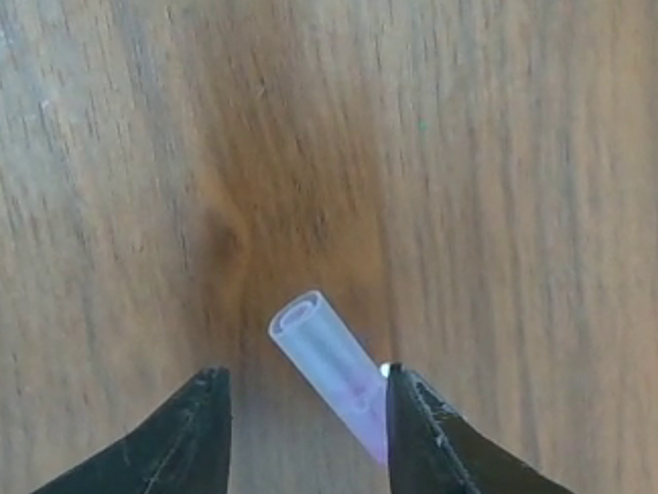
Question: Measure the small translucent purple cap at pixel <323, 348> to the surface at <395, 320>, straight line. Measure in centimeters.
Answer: 1.6 centimeters.

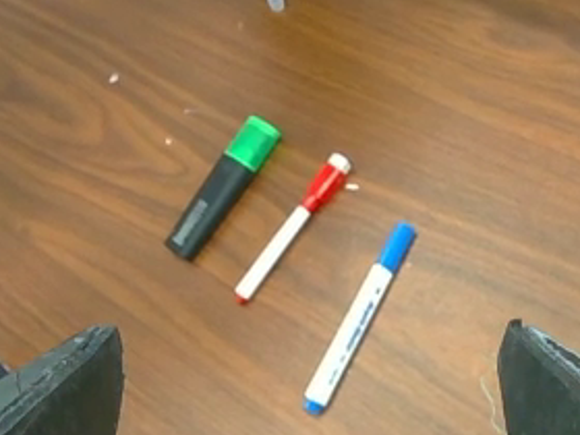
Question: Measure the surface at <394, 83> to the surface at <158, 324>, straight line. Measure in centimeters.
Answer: 22.0 centimeters.

